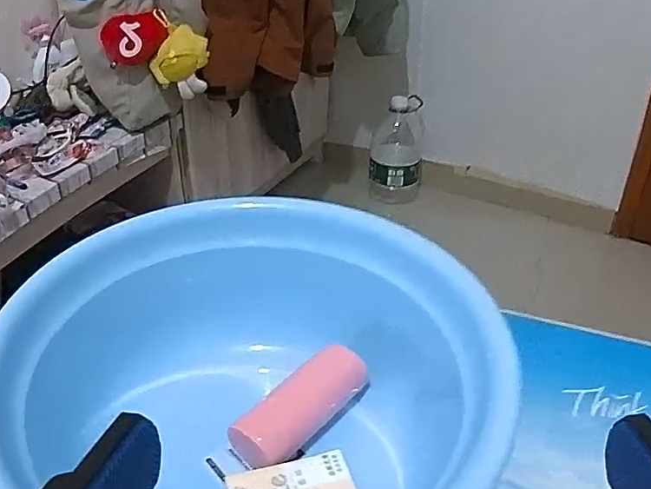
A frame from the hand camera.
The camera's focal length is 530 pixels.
Width-wise, the pink case comes in at 3.4 centimetres.
The pink case appears at a camera distance of 26.6 centimetres.
